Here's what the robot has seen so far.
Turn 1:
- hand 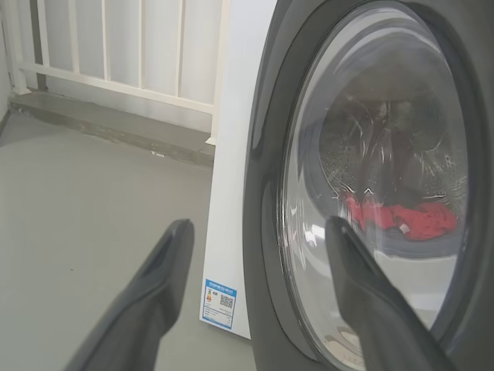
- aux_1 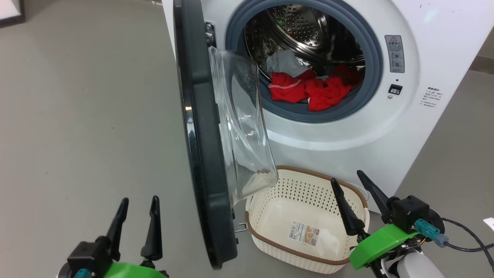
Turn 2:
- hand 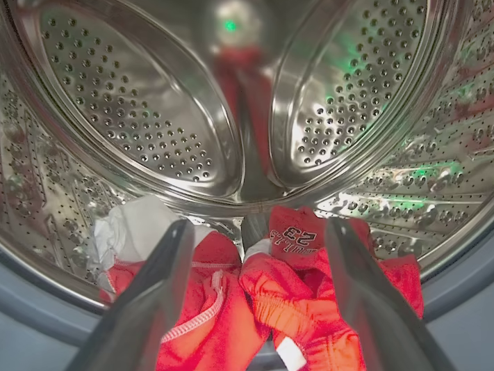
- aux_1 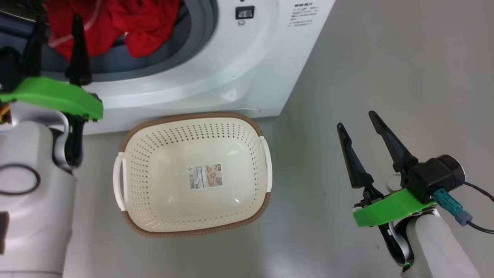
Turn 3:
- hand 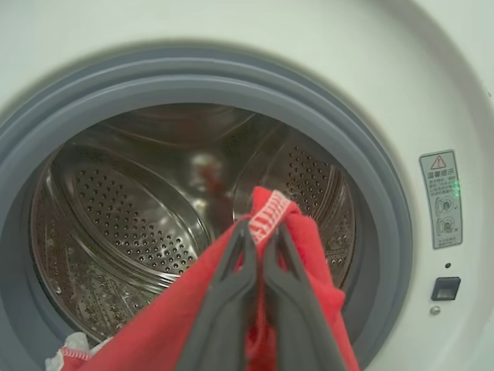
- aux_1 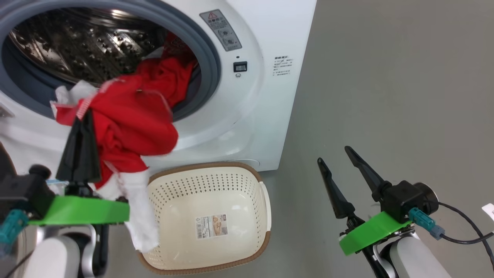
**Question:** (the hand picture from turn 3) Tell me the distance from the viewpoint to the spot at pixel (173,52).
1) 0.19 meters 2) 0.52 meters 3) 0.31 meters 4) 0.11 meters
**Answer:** 1

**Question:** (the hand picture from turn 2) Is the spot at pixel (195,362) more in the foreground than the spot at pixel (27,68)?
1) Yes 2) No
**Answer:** 1

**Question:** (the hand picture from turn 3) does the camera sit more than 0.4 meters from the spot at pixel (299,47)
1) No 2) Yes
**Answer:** 1

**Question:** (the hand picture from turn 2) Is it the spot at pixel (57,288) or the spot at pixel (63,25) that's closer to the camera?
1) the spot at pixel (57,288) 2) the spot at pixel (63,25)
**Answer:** 1

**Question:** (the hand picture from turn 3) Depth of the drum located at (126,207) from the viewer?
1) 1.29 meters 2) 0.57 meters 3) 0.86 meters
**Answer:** 2

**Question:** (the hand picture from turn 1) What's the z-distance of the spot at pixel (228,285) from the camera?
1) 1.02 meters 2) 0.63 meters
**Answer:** 2

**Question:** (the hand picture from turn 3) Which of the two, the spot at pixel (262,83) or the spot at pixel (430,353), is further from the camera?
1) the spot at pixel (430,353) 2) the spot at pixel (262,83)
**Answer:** 1

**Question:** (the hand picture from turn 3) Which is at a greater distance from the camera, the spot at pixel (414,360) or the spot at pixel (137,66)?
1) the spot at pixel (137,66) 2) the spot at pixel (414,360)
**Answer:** 2

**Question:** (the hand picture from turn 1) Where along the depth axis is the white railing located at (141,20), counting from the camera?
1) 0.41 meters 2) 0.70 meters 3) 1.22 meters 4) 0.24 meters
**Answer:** 3

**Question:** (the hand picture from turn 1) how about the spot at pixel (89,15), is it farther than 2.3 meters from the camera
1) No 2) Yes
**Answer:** 1

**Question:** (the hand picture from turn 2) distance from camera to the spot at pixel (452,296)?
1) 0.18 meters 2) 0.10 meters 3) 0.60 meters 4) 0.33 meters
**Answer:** 1

